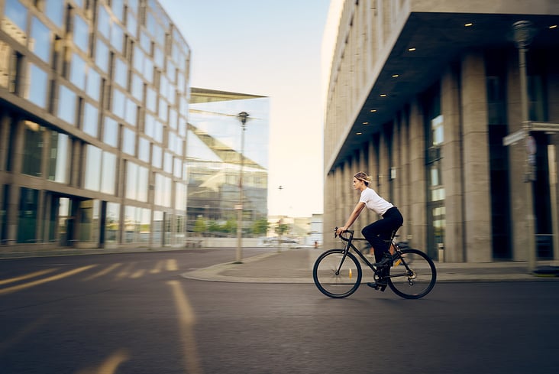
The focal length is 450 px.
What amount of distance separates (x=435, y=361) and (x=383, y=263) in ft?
10.9

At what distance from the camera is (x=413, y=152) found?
2267 centimetres

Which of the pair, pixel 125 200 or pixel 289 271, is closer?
pixel 289 271

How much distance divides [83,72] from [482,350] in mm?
38440

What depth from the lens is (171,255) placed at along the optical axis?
28.8 meters

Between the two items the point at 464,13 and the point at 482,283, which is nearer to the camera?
the point at 482,283

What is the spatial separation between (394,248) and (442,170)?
534 inches

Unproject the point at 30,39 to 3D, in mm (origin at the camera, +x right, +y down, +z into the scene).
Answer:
(-15689, -9302, 28297)

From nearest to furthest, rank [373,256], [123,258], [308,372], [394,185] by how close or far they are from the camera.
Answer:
[308,372], [373,256], [123,258], [394,185]

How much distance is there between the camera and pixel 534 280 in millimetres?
9594

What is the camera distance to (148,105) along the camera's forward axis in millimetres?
50906

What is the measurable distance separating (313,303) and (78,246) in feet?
119

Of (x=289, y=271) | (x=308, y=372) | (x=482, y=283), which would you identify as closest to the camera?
(x=308, y=372)

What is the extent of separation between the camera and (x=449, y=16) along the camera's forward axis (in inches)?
572

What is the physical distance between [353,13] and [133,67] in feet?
86.6

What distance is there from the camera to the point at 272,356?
3.55m

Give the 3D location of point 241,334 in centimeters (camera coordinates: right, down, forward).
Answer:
(-36, 142, 430)

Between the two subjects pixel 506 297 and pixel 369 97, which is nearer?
pixel 506 297

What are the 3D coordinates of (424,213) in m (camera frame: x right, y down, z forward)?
(7.02, 1.29, 21.62)

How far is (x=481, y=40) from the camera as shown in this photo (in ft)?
54.2

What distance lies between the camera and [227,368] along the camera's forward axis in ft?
10.6

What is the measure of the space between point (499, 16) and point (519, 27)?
150 inches

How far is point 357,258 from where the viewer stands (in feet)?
23.1
